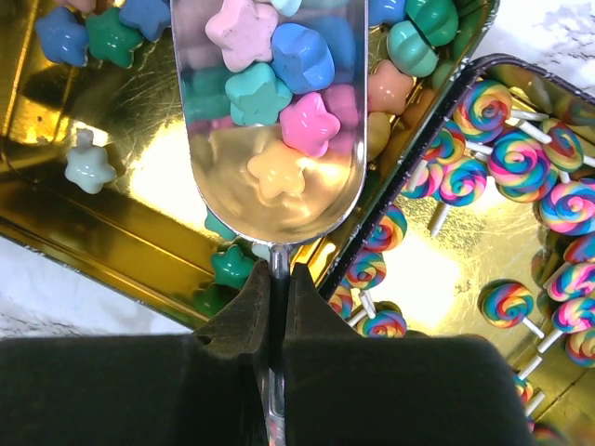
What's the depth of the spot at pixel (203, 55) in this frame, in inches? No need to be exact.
4 in

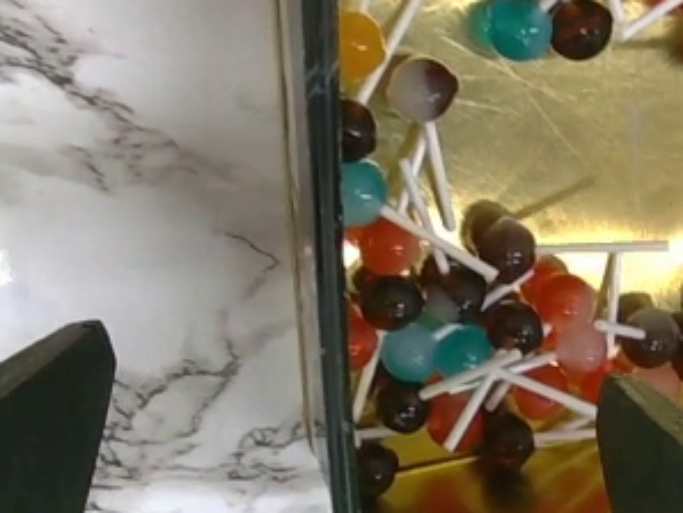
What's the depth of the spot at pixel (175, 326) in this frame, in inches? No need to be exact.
8 in

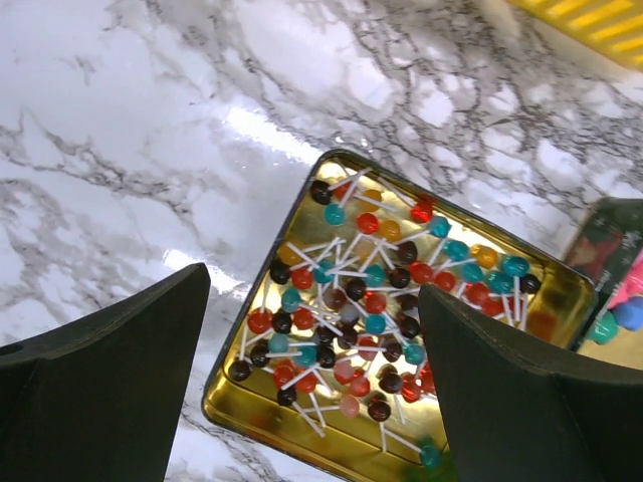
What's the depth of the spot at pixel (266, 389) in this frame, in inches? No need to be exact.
10 in

